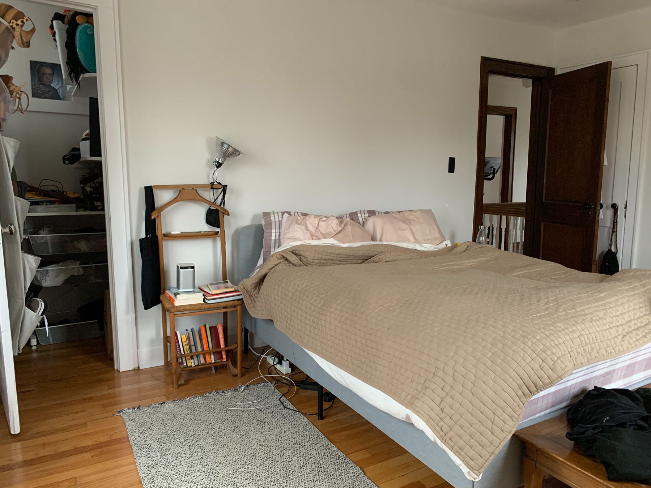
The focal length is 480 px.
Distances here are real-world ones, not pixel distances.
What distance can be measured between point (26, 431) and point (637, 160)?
15.0 ft

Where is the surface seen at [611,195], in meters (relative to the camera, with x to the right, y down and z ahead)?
(2.45, -0.42, 4.11)

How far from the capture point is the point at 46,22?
383 centimetres

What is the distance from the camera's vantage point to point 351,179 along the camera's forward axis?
3580 millimetres

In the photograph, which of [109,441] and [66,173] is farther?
[66,173]

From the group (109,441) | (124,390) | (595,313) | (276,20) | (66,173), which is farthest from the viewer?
(66,173)

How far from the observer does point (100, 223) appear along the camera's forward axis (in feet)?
12.7

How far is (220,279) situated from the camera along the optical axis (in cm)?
321

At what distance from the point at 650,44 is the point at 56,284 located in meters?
4.82

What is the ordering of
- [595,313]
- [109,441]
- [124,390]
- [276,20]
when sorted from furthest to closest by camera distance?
[276,20], [124,390], [109,441], [595,313]

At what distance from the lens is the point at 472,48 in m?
3.96

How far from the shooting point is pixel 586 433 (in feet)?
4.58

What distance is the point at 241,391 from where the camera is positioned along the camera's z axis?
8.71 ft

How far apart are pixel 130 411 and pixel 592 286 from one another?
2248 mm

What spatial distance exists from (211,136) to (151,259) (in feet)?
2.83

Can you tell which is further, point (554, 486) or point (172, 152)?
point (172, 152)

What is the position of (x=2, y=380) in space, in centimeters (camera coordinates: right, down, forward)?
(-156, 66, 232)

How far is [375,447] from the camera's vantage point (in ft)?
6.91

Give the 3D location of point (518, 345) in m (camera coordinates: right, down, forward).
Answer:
(0.59, 0.31, 1.45)

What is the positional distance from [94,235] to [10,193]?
1.37 meters

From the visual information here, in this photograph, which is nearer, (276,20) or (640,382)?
(640,382)

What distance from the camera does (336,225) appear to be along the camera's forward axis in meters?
3.10

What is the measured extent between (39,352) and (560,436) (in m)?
3.20
